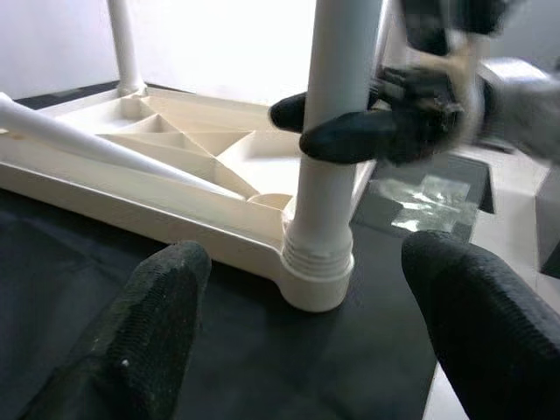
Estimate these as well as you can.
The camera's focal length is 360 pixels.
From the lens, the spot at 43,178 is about 36.2 centimeters away.
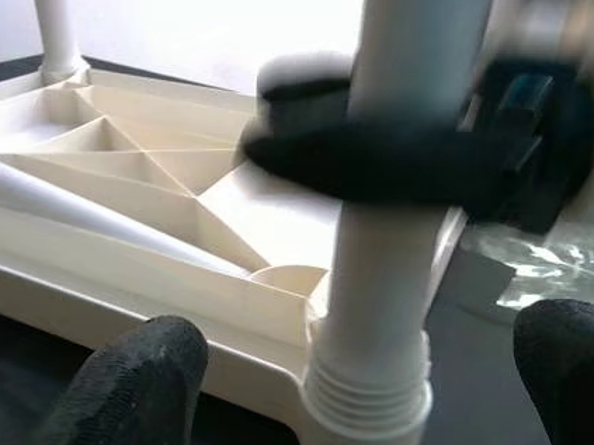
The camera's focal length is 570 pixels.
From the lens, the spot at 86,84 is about 62.5 centimeters away.
